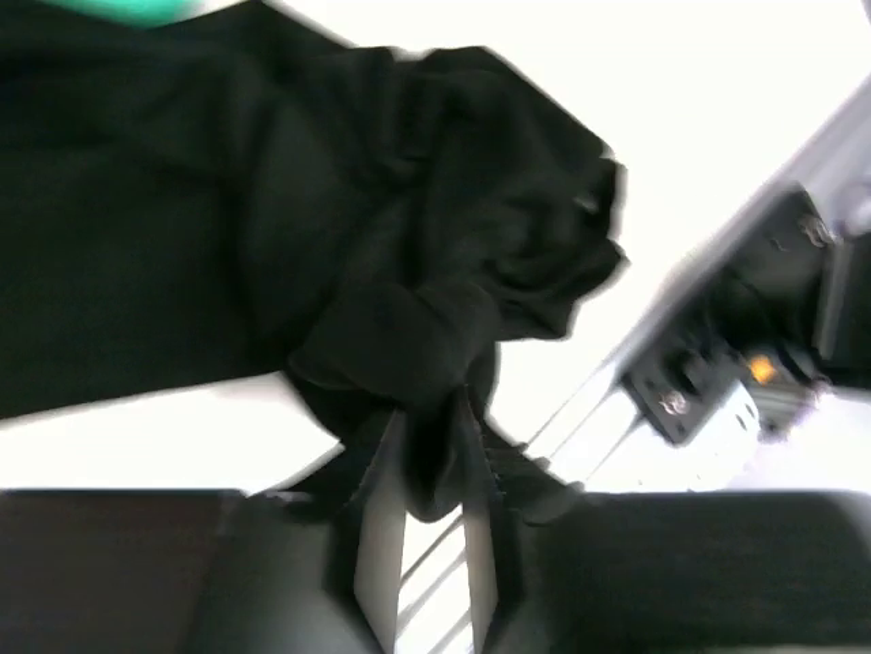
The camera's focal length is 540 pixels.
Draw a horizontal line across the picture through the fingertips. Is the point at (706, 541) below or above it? The point at (706, 541) appears below the fingertips in the picture.
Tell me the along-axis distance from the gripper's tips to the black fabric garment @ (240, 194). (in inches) 4.2 inches from the fingertips.
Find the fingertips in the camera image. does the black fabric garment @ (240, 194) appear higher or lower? In the camera image, the black fabric garment @ (240, 194) appears higher than the fingertips.
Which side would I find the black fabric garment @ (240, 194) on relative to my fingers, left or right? Left.
